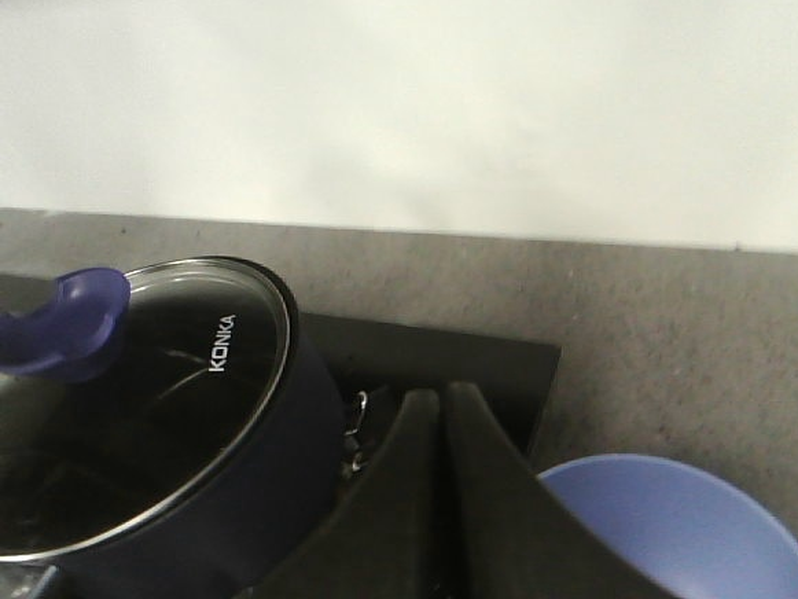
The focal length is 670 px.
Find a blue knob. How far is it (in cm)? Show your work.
Pixel: (62, 324)
Endpoints: (65, 275), (65, 382)
Size in pixels = 382 - 275 = 107 px
Real size: about 5.0 cm
Depth = focal length * real size / size in pixels = 670 * 5.0 / 107 = 31.3 cm
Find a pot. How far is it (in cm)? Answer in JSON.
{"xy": [165, 489], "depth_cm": 27.0}
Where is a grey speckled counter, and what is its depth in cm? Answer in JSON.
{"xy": [687, 338], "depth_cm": 43.3}
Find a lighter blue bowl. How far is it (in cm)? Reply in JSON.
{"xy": [680, 524], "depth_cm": 30.8}
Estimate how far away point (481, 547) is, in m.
0.069
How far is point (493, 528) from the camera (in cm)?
7.2
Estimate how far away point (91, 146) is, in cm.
61.9
